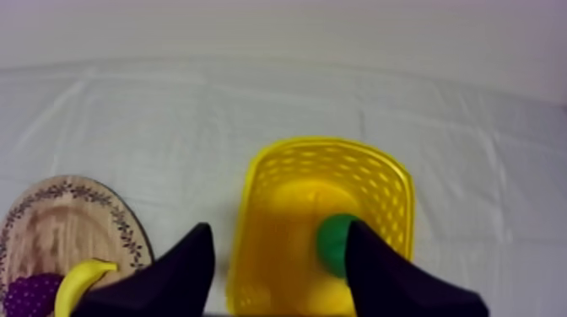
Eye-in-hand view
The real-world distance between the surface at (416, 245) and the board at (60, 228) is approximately 501 millimetres.
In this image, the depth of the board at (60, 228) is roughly 376 millimetres.
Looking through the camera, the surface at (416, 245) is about 410 millimetres away.
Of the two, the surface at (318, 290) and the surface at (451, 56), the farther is the surface at (451, 56).
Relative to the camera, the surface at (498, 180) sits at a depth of 453 millimetres.
